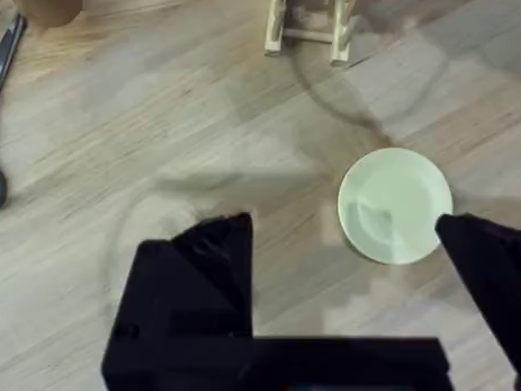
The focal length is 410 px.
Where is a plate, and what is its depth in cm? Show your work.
Position in the image: (394, 194)
Opposite edges: (372, 258), (414, 152)
Apparent span = sqrt((414 - 372)**2 + (258 - 152)**2) = 114 px
Real span ~ 11.3 cm
Depth = focal length * real span / apparent span = 410 * 11.3 / 114 = 40.6 cm
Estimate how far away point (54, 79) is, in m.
0.41
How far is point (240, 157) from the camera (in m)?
0.41
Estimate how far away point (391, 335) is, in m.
0.40
